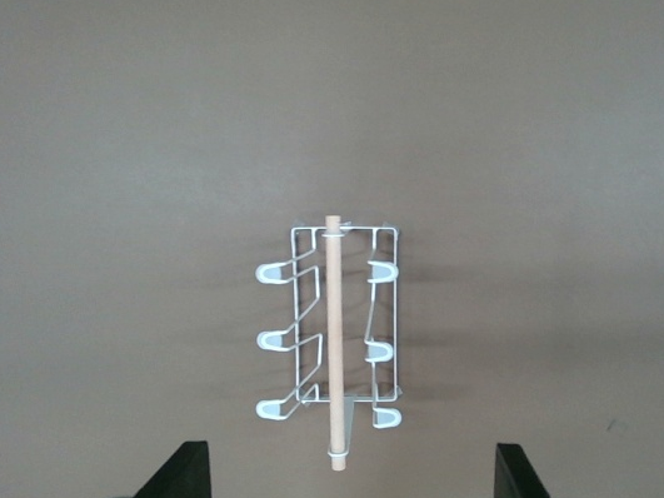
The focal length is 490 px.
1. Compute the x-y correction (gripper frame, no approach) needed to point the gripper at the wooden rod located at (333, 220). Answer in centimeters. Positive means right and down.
(-3.6, -10.0)
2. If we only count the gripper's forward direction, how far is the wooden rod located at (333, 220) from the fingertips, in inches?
11.5
